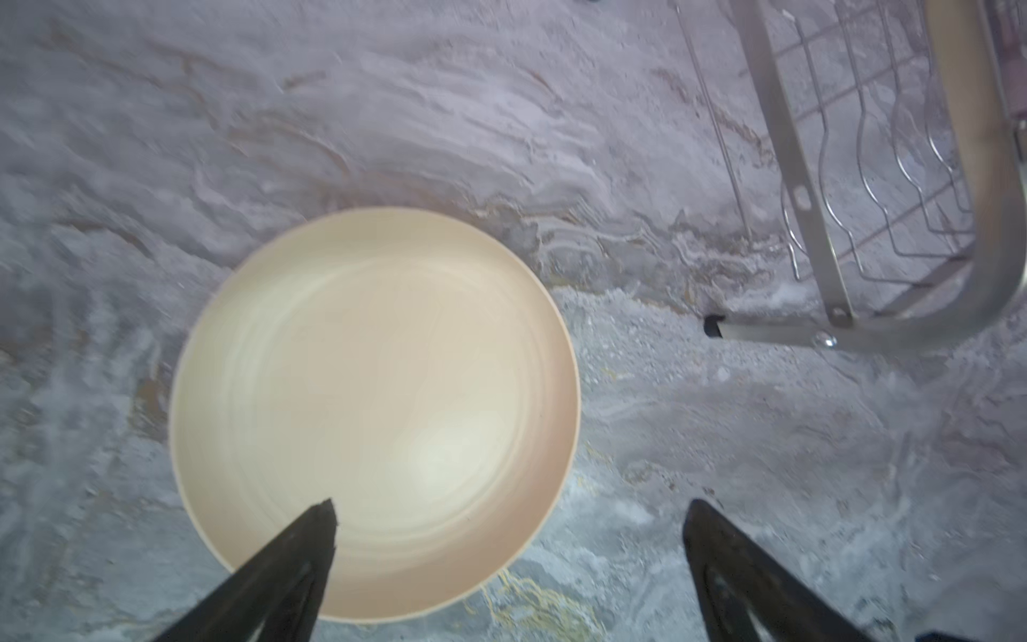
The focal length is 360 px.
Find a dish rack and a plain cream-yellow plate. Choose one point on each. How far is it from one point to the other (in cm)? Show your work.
Dish rack: pixel (907, 235), depth ~ 30.9 cm
Plain cream-yellow plate: pixel (376, 380), depth ~ 20.7 cm
Offset in the image plane ~ 43.0 cm
Depth offset = 30.9 - 20.7 = 10.2 cm
Straight-line distance = sqrt(offset in the image plane**2 + depth offset**2) = sqrt(43.0**2 + 10.2**2) = 44.2 cm
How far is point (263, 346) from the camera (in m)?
0.19
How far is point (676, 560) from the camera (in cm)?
26.2
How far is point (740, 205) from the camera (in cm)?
26.6
